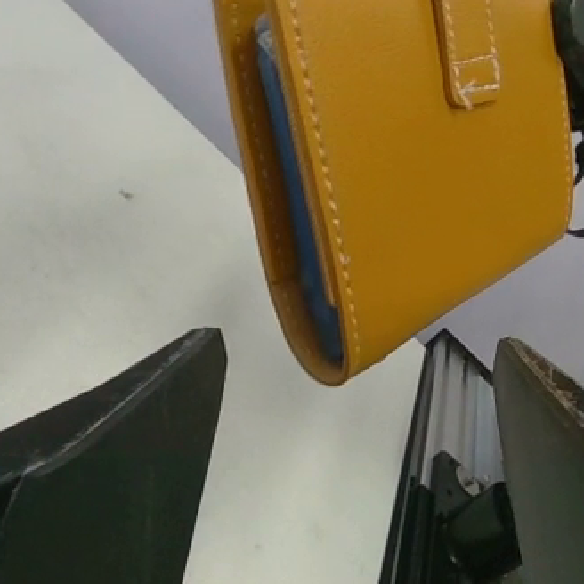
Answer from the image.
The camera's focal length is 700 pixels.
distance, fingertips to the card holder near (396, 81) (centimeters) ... 6
